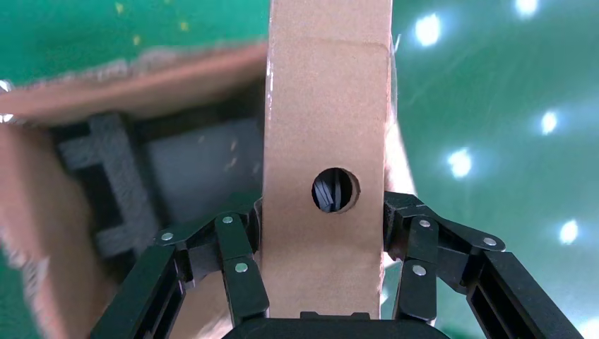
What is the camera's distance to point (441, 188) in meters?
0.583

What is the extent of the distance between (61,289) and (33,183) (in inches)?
5.09

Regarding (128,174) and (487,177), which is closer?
(128,174)

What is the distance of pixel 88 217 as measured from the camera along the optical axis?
442 millimetres

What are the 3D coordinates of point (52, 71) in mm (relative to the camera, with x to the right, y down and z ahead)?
(-367, -149, 449)

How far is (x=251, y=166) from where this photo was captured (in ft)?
1.980

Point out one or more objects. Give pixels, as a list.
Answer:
- box (325, 141)

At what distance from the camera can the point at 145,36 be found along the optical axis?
1.586 feet

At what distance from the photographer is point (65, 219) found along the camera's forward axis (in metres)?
0.398

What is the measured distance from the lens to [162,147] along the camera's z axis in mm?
557

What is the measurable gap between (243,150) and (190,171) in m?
0.107

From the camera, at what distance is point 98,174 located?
17.09 inches

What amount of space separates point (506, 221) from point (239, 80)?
586 millimetres

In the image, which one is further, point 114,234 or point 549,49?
point 549,49

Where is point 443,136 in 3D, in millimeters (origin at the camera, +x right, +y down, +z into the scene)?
(268, -68, 578)

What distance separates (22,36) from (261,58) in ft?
1.145

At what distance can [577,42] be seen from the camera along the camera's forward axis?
633mm
